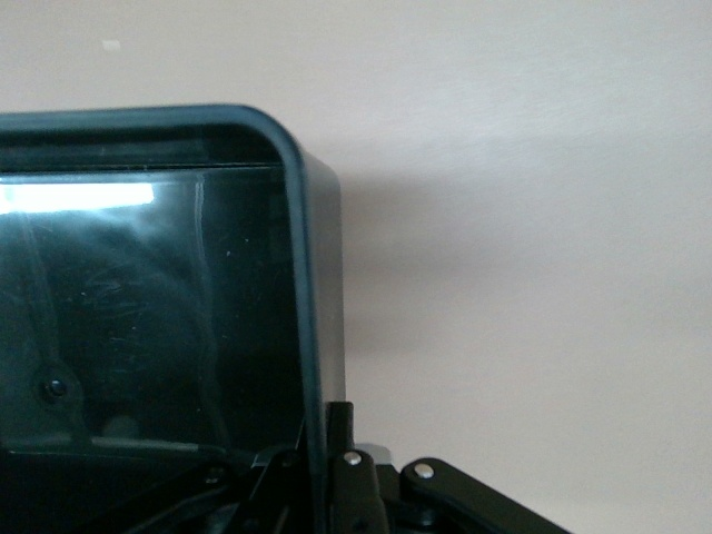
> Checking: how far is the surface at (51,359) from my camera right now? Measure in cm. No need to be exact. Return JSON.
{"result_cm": 23}
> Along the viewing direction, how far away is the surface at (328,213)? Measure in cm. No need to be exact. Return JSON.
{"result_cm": 14}
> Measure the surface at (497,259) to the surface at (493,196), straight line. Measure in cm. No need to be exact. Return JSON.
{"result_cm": 4}
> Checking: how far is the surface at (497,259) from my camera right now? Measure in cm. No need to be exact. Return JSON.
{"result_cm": 29}
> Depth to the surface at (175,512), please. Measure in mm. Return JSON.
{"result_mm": 96}
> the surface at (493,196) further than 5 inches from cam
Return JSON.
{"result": true}
